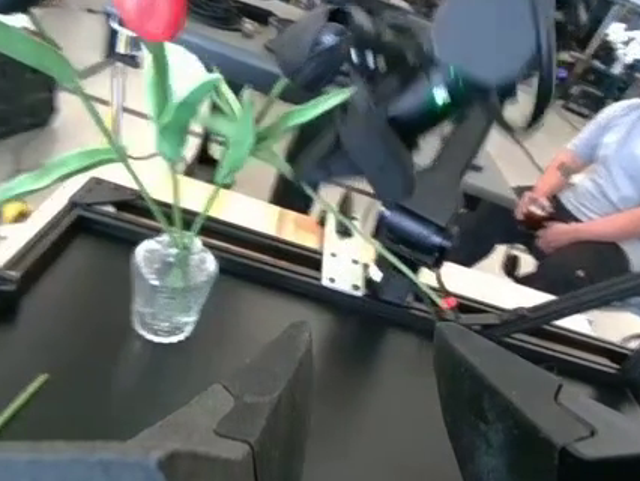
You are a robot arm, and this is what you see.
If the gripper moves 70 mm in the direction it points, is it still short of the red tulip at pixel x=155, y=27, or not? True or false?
True.
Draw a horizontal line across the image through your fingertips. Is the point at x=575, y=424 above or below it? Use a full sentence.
The point at x=575, y=424 appears below the fingertips in the image.
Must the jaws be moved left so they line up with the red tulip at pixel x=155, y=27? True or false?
True.
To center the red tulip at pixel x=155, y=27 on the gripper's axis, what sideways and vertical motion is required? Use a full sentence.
To center the red tulip at pixel x=155, y=27 on the tool axis, the gripper moves 9.6 cm left and 8.0 cm up.
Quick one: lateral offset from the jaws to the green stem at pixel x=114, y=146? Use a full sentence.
Measured left/right from the fingertips, the green stem at pixel x=114, y=146 sits 15.8 cm left.
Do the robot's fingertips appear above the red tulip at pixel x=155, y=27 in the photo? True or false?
False.
